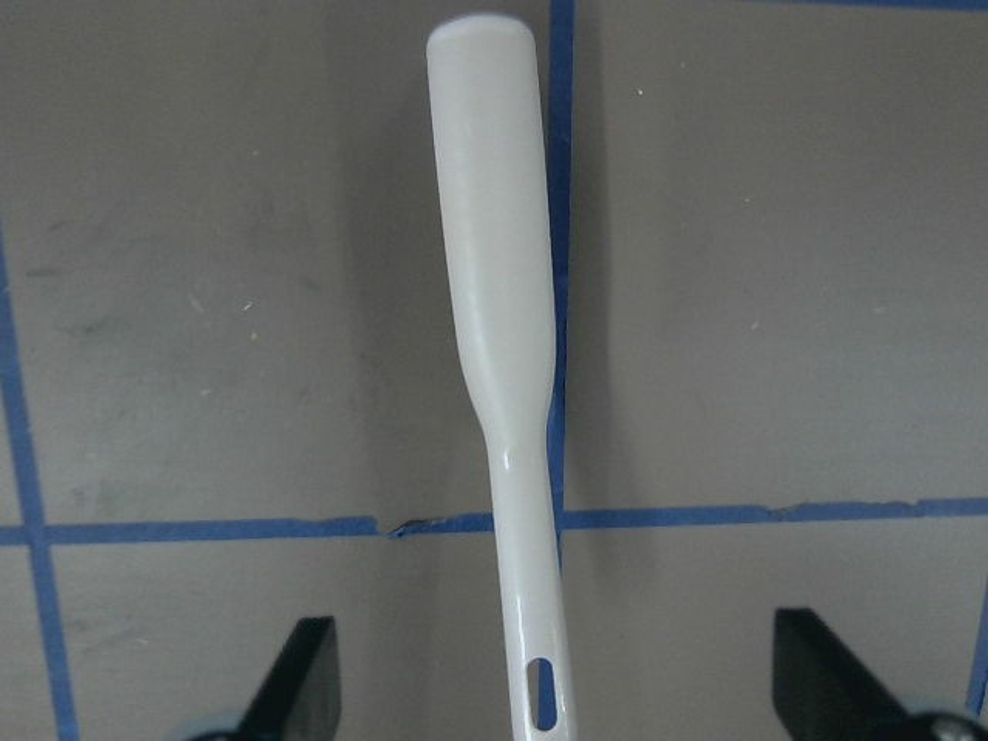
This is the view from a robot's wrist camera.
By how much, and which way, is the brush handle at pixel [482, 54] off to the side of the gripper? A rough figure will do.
Left 2 centimeters.

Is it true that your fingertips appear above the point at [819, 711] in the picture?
Yes.

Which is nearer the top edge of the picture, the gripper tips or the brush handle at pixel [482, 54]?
The brush handle at pixel [482, 54].

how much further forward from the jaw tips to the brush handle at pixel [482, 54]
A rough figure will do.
About 10 centimeters.

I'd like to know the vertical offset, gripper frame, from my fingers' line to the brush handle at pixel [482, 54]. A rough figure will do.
Up 16 centimeters.

